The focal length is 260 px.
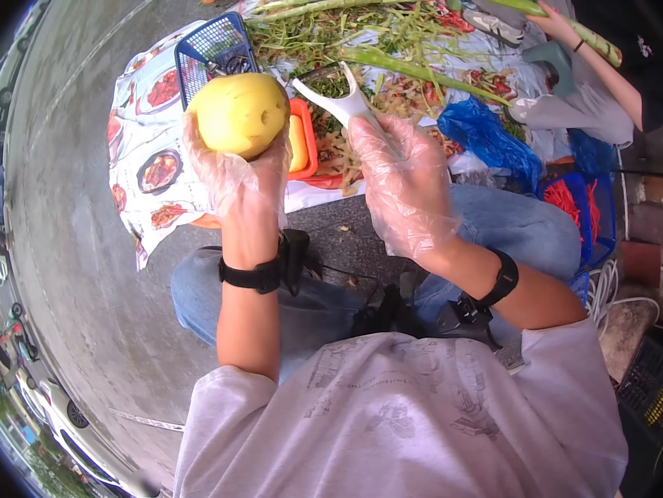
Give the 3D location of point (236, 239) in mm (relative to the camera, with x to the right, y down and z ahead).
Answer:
(-95, -10, 244)

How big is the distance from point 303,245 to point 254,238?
78 mm

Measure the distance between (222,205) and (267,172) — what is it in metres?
0.055

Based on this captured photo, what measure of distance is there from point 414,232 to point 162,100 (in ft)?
3.335

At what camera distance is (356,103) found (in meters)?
0.194

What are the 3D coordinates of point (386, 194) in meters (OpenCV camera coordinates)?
(0.041, -0.040, 0.183)

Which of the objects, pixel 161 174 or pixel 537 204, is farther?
pixel 161 174

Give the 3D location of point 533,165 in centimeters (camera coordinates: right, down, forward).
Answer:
(60.2, -25.0, 55.2)

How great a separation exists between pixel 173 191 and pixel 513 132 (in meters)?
1.181

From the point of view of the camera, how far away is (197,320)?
0.315 metres

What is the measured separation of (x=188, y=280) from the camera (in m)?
0.305

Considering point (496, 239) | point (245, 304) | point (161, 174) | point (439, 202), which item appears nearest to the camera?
point (439, 202)

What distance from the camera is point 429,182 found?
0.597 feet

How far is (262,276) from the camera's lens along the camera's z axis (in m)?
0.261

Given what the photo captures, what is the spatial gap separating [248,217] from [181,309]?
188 mm

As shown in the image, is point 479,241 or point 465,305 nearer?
point 465,305

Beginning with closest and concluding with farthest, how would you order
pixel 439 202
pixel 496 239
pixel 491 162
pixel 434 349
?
pixel 439 202 → pixel 496 239 → pixel 434 349 → pixel 491 162

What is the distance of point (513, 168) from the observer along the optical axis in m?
0.627

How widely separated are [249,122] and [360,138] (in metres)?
0.102

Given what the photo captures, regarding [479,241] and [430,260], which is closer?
[430,260]

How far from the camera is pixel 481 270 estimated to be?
7.91 inches

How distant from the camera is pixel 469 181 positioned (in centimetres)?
67.5

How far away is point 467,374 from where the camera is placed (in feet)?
0.775
